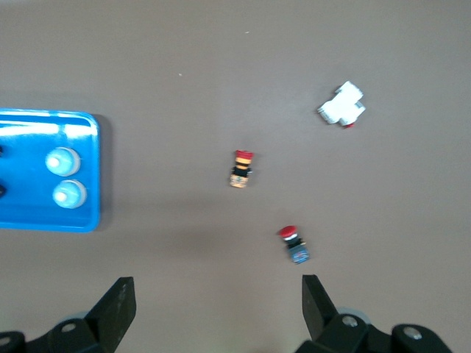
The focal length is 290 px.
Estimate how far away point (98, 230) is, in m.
0.65
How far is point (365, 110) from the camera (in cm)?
60.3
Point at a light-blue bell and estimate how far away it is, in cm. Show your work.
Location: (62, 161)
Edges: (62, 147), (62, 176)
Size in the image = 176 - 147 = 29 px
True size: about 6.2 cm
Distance from the camera = focal length * true size / size in the image = 290 * 6.2 / 29 = 62.0 cm
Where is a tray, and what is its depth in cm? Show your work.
Location: (30, 132)
Edges: (50, 111), (50, 230)
Size in the image = 230 - 111 = 119 px
True size: about 26.0 cm
Distance from the camera = focal length * true size / size in the image = 290 * 26.0 / 119 = 63.4 cm
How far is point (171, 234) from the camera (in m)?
0.65
